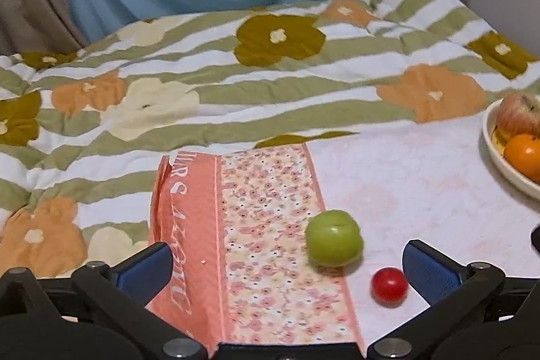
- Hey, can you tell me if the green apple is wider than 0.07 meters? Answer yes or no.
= No
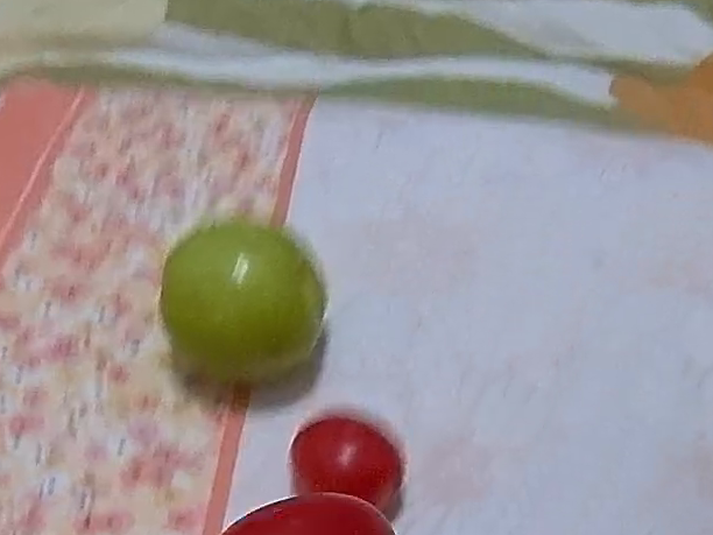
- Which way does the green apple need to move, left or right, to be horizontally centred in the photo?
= right
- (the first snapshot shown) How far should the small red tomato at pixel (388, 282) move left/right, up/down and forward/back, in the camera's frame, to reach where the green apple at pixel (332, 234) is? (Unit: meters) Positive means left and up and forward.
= (0.047, 0.040, 0.018)
